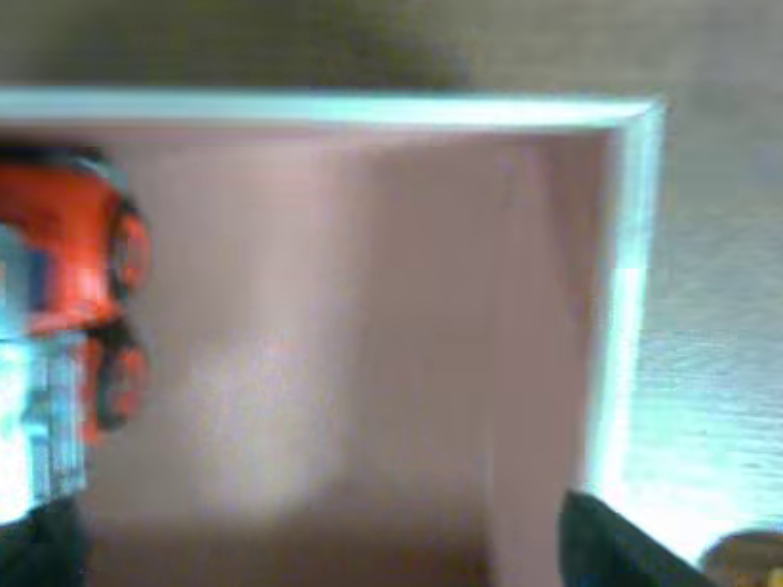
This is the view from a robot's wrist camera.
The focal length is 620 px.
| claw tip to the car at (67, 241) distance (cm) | 11.9 |
